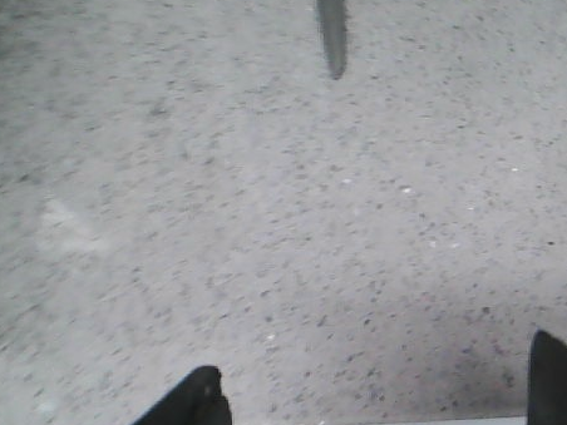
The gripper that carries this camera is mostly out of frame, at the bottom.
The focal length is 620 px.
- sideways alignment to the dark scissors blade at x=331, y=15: Left: 2.5 cm.
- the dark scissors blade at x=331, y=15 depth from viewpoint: 31.4 cm.
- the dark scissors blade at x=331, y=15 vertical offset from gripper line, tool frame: Up: 6.6 cm.
